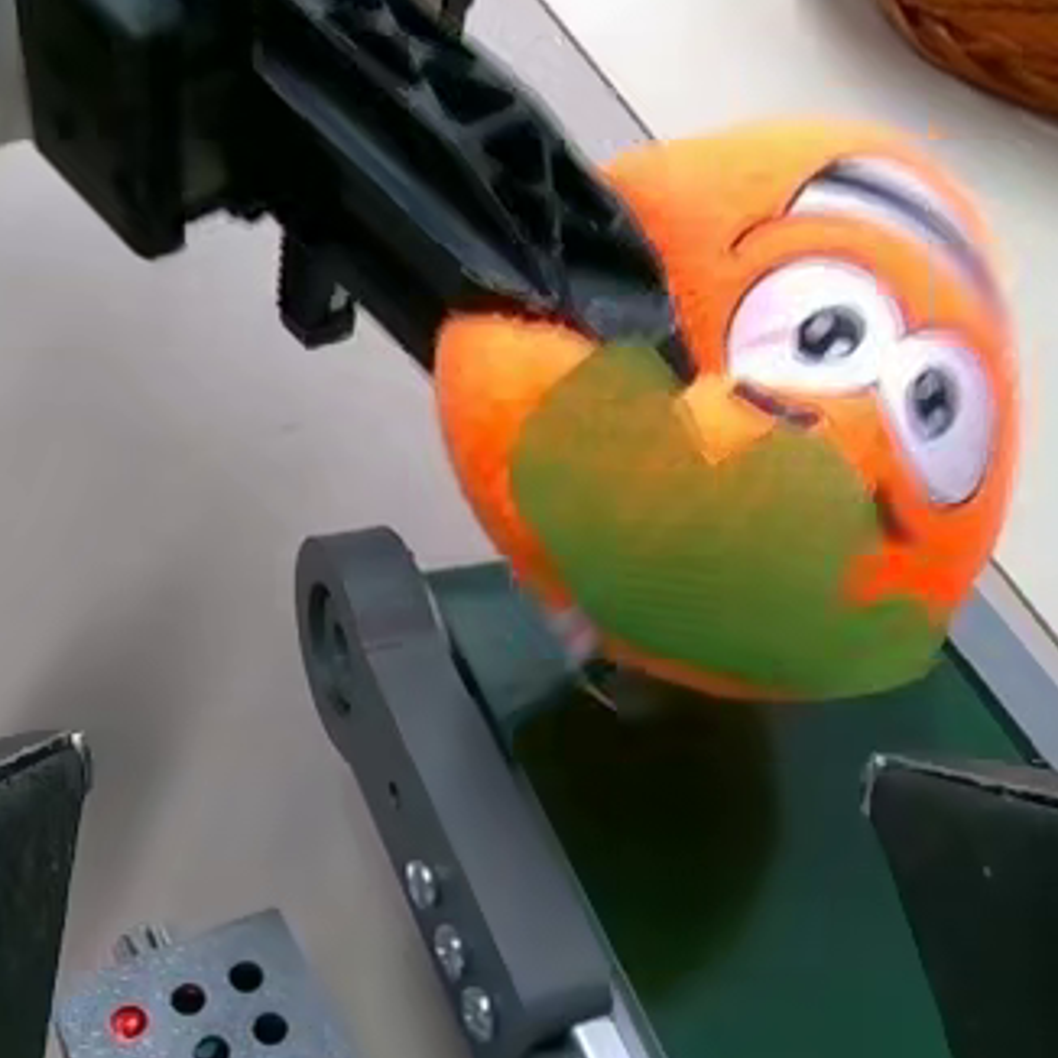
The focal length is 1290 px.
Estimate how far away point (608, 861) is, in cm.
17.8
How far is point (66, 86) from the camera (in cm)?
16.5
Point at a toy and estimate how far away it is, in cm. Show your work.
Position in the image: (774, 524)
Endpoints: (442, 410), (1014, 410)
Apparent size = 1014 − 442 = 572 px
True size ≈ 7.0 cm
Distance from the camera = focal length × true size / apparent size = 1290 × 7.0 / 572 = 15.8 cm
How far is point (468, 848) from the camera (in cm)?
17.5
